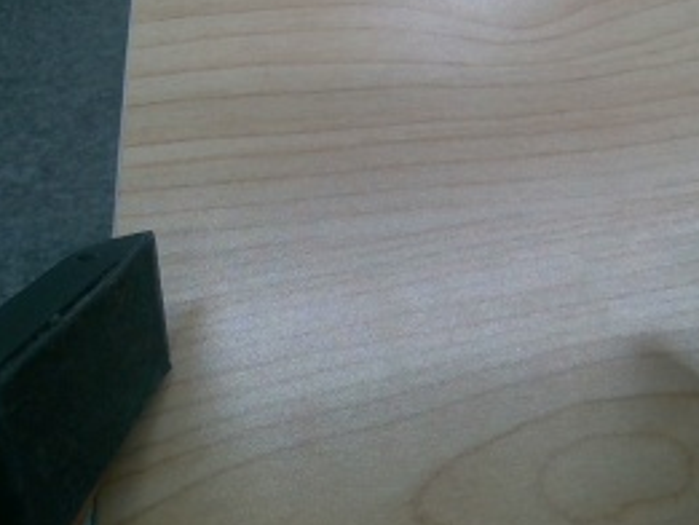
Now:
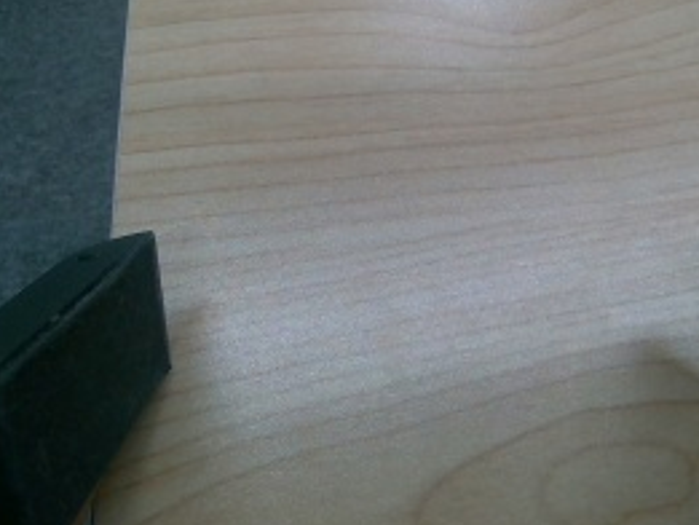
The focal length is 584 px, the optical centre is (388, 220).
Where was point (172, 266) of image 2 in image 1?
[174, 258]
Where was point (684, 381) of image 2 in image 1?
[682, 374]
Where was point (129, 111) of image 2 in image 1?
[132, 104]
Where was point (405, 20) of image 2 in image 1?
[406, 15]
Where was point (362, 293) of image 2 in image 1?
[363, 285]
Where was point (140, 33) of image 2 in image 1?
[143, 27]
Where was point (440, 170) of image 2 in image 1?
[440, 163]
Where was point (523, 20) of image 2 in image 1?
[524, 15]
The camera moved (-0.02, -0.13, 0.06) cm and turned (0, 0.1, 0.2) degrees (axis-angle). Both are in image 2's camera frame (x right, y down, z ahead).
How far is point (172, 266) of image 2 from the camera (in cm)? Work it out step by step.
Match in image 1: (174, 258)
Lens distortion: small
With the camera's turn undone = (174, 258) rotated by (0, -0.1, -0.2) degrees = (173, 259)
Shift in y = 259 - 266 = -7 px, too small to triangulate
Depth by eye ≈ 10.5 cm
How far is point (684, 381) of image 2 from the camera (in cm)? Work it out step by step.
Match in image 1: (682, 374)
Lens distortion: small
With the camera's turn undone = (682, 374) rotated by (0, -0.1, -0.2) degrees = (681, 373)
Shift in y = 373 - 381 = -8 px, too small to triangulate
Depth by eye ≈ 9.8 cm
